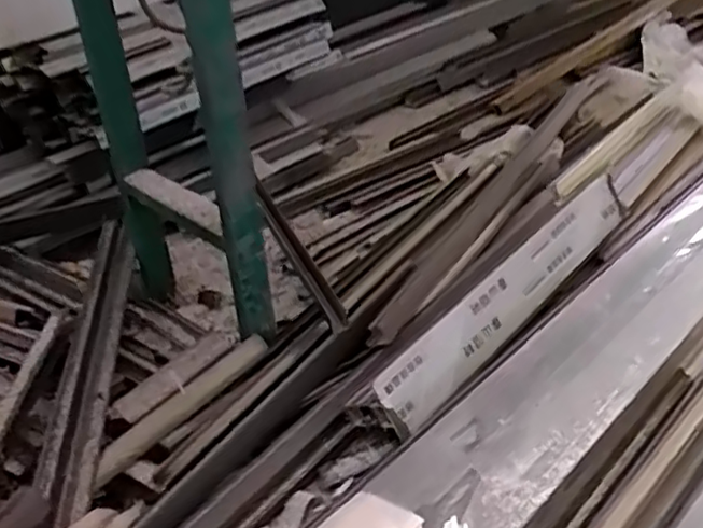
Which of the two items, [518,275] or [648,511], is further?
[518,275]

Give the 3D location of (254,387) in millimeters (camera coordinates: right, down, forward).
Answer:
(-102, 130, 761)

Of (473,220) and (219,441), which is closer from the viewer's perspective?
(219,441)

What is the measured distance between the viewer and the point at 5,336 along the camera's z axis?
0.863 m

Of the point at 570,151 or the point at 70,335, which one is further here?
the point at 570,151

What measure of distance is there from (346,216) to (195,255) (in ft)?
0.774

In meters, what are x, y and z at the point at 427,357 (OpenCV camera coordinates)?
(0.078, 0.095, 0.741)

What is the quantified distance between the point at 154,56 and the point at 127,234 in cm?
30.7

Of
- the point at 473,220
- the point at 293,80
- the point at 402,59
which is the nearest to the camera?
the point at 473,220

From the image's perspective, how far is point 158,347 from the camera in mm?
890

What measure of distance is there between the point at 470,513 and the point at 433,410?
0.163 meters

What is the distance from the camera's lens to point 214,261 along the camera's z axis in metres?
1.042

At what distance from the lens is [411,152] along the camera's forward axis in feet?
4.161

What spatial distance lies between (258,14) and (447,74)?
48.5 cm

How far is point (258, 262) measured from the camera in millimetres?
771

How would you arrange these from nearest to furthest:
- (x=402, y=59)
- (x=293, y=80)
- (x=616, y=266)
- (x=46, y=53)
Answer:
(x=616, y=266) → (x=46, y=53) → (x=293, y=80) → (x=402, y=59)

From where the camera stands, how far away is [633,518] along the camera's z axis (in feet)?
1.952

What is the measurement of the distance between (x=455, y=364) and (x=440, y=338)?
0.032 meters

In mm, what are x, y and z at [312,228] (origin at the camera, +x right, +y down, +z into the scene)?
(-60, -54, 1117)

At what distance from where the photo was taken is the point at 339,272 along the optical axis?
37.90 inches

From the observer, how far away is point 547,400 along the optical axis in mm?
691

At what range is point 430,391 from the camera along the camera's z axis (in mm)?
736

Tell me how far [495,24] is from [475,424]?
1.267 m
